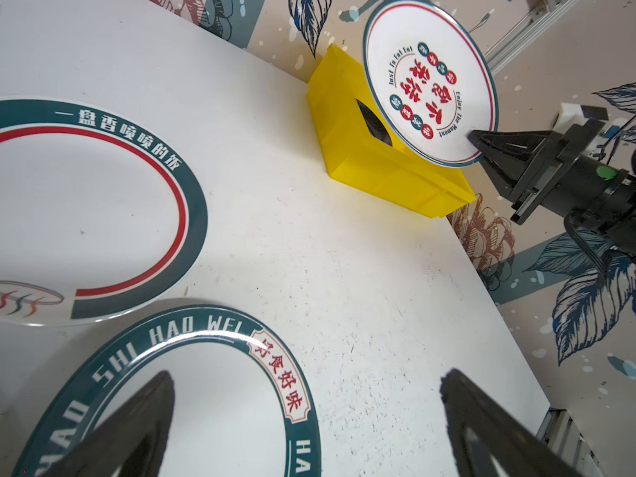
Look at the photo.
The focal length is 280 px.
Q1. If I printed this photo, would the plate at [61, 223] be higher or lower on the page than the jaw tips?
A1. The plate at [61, 223] is higher in the photo.

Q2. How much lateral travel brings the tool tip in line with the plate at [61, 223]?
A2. 17.8 cm to the left or so.

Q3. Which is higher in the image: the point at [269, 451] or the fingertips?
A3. The fingertips are higher in the image.

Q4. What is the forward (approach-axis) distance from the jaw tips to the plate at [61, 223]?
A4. 12.2 cm or so.

